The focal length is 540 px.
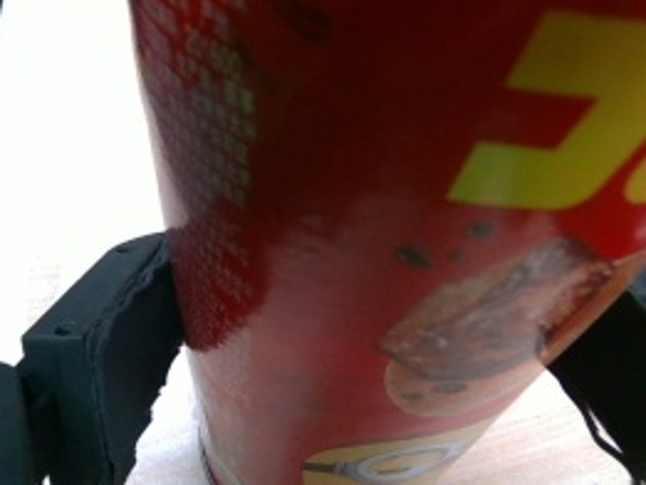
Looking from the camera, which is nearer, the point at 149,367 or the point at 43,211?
the point at 149,367

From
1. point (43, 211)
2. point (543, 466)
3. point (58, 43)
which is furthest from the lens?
point (58, 43)

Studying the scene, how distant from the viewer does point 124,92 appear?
0.828 feet

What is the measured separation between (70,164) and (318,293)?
19.8 cm

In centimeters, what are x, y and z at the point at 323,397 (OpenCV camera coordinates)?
(0.0, 1.9, 6.7)

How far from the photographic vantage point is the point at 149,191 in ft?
0.702

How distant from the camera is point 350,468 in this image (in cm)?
8.1

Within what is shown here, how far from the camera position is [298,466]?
82 mm

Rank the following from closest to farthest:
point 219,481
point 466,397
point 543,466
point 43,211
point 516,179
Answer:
1. point 516,179
2. point 466,397
3. point 219,481
4. point 543,466
5. point 43,211

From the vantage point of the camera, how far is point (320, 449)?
0.252ft

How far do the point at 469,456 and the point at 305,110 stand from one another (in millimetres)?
150

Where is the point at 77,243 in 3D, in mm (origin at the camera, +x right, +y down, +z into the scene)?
(-89, 0, 194)

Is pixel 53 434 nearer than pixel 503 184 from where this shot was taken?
No

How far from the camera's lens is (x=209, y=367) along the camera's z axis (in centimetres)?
7.9

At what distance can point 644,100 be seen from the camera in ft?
0.117

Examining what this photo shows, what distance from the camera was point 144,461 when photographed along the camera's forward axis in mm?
150

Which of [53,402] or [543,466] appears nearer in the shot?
[53,402]

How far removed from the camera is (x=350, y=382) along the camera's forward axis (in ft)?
0.207

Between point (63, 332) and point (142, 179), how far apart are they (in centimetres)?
15.8

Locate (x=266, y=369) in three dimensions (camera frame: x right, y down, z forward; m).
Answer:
(-0.007, 0.016, 0.067)

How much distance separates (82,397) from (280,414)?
0.026 m

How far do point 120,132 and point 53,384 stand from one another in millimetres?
187

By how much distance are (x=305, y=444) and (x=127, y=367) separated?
0.028 m
